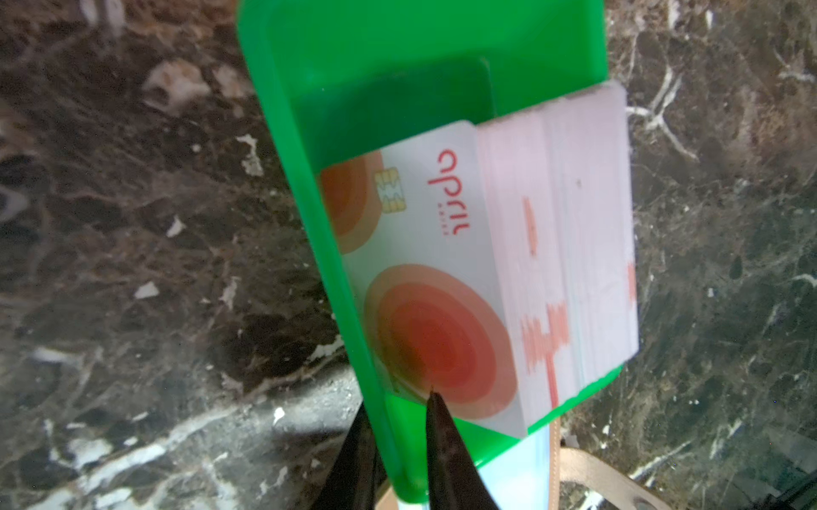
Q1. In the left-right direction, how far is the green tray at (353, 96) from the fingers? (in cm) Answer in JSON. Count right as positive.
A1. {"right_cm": -1.7}

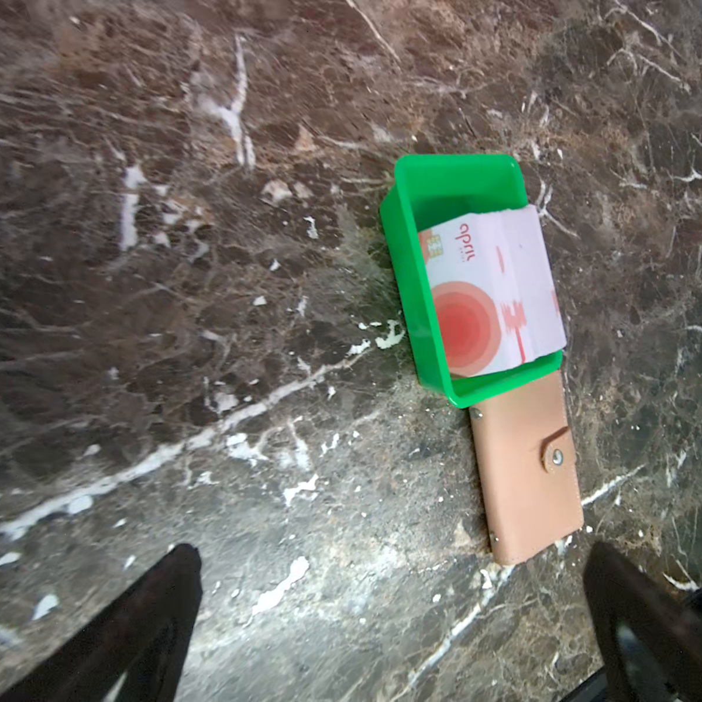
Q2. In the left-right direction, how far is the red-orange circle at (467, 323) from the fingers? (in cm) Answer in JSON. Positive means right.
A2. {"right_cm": 4.5}

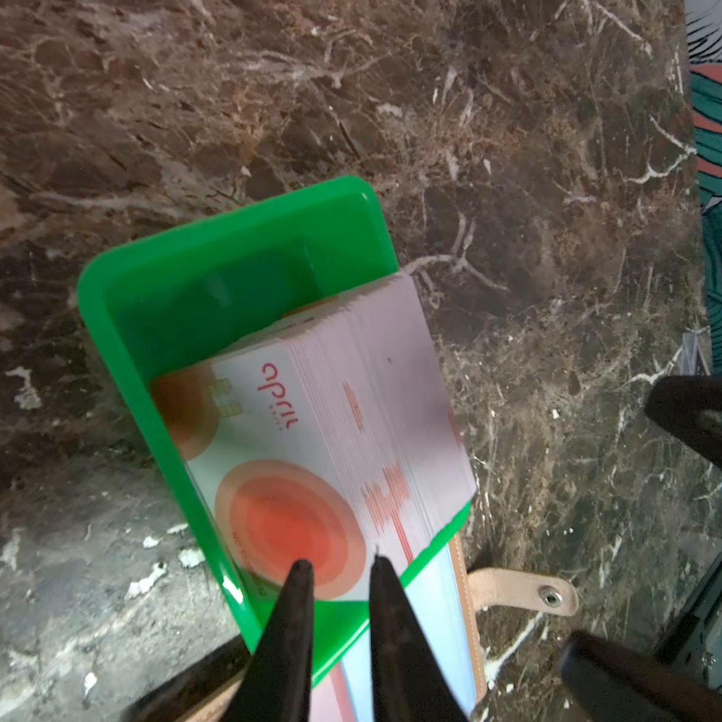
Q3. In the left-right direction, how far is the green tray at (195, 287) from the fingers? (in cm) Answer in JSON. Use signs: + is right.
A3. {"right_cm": -5.1}

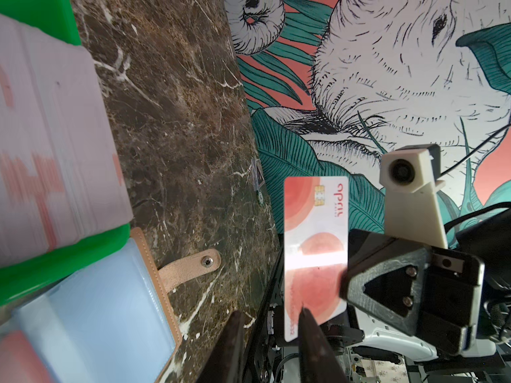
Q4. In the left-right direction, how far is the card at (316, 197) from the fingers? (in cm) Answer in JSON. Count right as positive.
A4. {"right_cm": 2.5}

